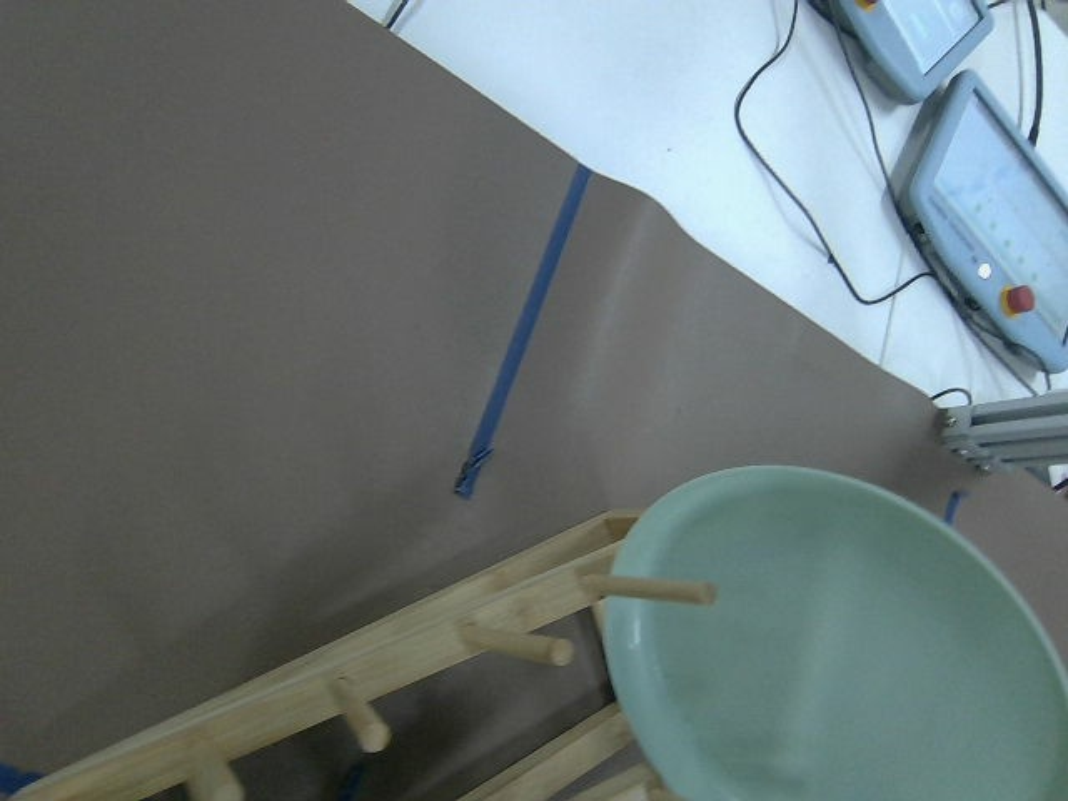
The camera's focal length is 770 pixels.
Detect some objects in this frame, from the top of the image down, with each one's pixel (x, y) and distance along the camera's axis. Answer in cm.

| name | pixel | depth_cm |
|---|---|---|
| wooden dish rack | [501, 608] | 34.6 |
| light green plate | [853, 646] | 34.2 |

